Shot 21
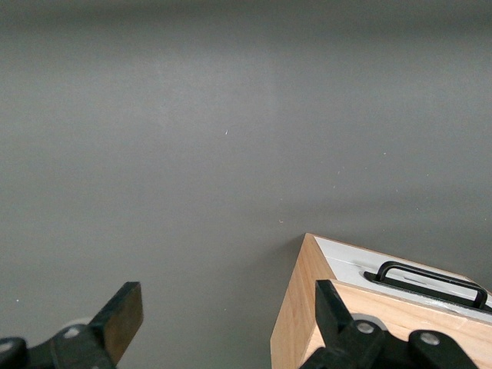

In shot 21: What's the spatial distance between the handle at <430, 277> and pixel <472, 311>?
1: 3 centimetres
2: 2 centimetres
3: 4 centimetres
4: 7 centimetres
4
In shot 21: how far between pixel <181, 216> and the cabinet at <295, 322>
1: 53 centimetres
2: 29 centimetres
2
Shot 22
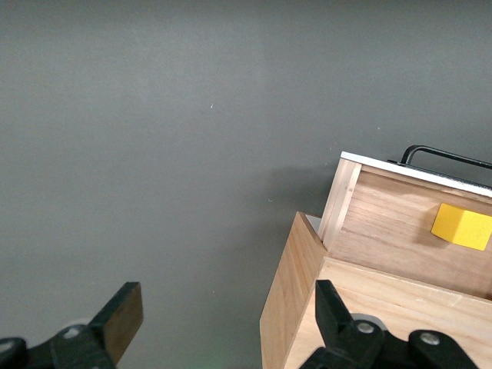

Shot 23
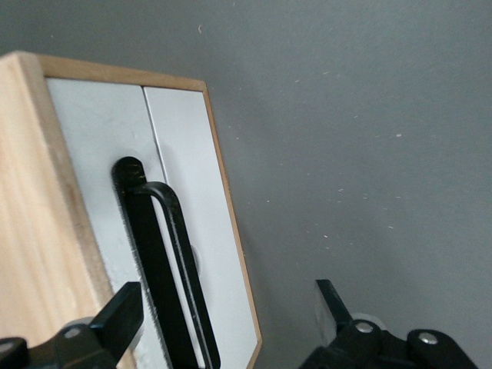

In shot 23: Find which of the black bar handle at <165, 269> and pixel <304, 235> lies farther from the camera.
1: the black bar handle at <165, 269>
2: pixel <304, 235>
2
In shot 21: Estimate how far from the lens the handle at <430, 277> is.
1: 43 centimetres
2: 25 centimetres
1
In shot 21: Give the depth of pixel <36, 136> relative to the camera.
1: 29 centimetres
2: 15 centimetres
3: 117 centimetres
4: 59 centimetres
4
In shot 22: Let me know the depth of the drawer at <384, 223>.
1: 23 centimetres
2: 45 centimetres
2
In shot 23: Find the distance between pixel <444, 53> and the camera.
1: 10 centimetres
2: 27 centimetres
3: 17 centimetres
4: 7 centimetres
2
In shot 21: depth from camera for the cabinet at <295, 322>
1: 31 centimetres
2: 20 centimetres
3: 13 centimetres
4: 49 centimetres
4
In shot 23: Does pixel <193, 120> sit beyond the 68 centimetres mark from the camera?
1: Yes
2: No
2
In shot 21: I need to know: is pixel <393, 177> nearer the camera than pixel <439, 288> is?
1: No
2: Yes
1
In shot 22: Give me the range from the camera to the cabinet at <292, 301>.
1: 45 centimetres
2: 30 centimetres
1
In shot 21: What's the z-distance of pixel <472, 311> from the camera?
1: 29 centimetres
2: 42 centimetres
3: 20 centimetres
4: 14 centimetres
2
